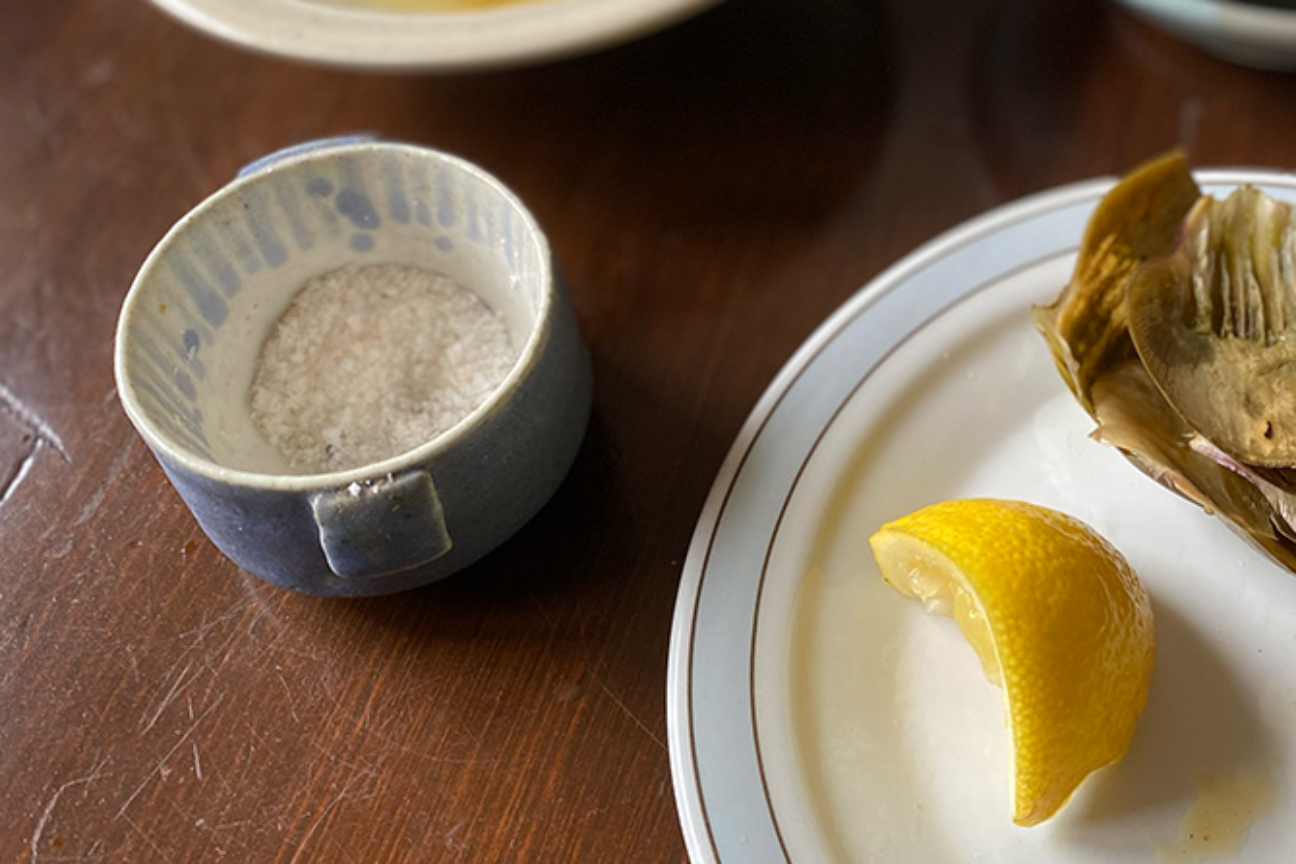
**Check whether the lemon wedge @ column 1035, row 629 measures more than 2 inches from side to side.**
No

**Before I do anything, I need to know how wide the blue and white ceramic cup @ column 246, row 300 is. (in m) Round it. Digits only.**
0.08

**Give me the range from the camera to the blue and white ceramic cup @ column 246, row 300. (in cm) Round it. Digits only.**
42

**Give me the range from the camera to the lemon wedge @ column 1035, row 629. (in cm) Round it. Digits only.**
38

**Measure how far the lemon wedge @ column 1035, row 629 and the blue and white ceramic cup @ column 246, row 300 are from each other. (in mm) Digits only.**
162

